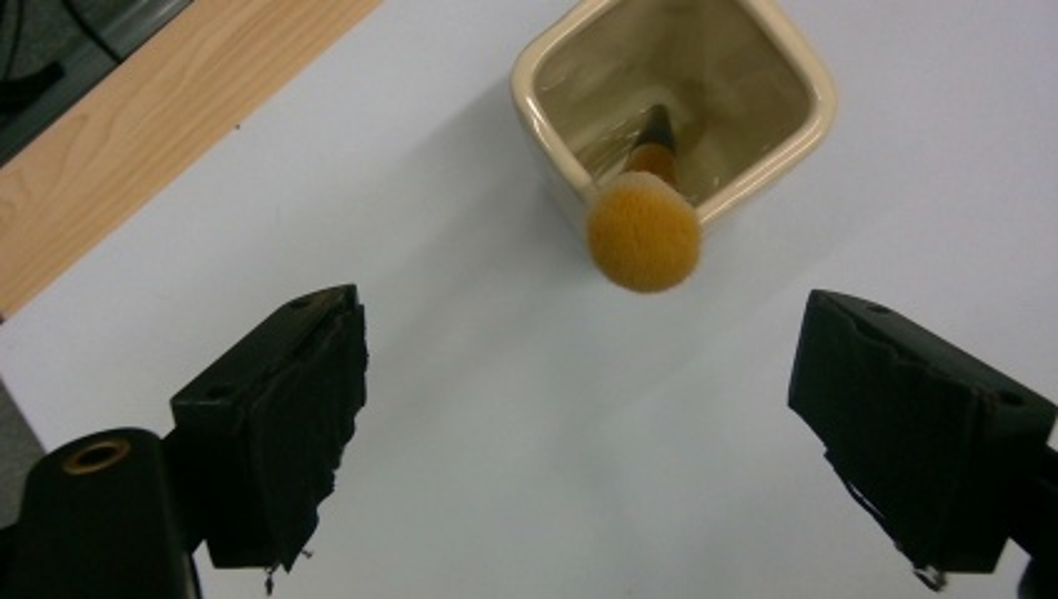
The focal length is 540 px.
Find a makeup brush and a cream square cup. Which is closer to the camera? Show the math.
Makeup brush: pixel (645, 230), depth ≈ 11.3 cm
Cream square cup: pixel (714, 58), depth ≈ 19.9 cm
Compare the depths: 11.3 < 19.9
Closer: makeup brush
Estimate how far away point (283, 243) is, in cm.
29.1
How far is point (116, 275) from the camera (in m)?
0.30
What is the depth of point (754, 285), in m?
0.26
